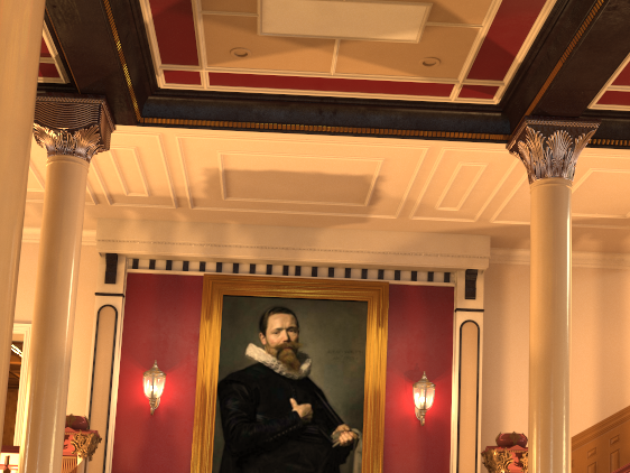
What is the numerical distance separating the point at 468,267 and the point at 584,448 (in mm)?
2982

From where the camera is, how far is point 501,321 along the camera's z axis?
1363cm

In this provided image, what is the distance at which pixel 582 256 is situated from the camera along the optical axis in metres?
13.9

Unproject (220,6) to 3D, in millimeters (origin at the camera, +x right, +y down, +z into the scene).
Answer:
(-745, -1732, 7734)

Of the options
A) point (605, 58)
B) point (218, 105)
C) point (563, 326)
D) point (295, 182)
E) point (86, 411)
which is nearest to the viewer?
point (605, 58)

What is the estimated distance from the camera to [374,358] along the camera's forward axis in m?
13.1

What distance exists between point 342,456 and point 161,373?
8.66ft

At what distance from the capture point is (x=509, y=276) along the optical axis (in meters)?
13.8

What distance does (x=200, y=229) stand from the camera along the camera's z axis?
13130 mm

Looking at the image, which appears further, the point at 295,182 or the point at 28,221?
the point at 28,221

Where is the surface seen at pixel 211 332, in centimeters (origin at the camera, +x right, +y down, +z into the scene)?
(-137, 129, 1305)

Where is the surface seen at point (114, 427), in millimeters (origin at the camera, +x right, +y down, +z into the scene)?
(-2610, 2526, 12661)

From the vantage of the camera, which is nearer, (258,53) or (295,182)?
(258,53)

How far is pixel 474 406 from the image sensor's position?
1290cm

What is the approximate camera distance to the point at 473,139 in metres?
9.28

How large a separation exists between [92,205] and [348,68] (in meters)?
5.16

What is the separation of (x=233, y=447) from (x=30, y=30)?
8.22 m

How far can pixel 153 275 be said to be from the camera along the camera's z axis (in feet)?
43.7

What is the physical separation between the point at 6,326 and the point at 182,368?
809 cm

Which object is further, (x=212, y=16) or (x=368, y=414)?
(x=368, y=414)

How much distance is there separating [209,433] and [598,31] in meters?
7.49

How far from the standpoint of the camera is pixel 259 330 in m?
13.1

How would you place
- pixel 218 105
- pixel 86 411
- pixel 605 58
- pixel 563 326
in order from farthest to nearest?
pixel 86 411 → pixel 218 105 → pixel 563 326 → pixel 605 58
